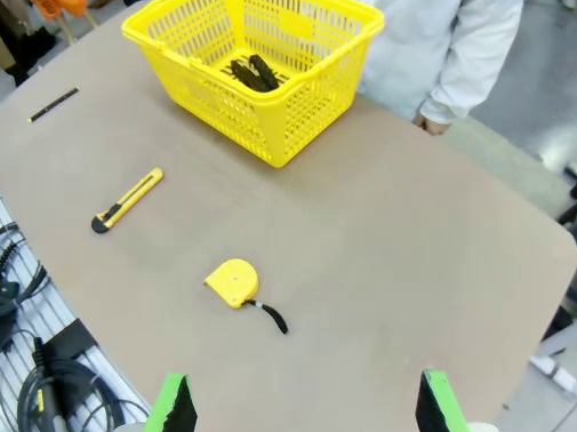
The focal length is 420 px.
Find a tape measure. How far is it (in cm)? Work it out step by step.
Location: (231, 284)
Opposite edges: (219, 265), (287, 333)
Span in pixels = √((287 − 219)² + (333 − 265)²) = 96 px
Physical span ≈ 12.7 cm
Distance from the camera = focal length × physical span ÷ span in pixels = 420 × 12.7 ÷ 96 = 55.6 cm
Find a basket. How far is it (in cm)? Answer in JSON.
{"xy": [257, 52], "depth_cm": 74.6}
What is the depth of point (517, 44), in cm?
215.9
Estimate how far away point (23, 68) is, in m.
1.988
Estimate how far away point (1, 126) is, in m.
0.747
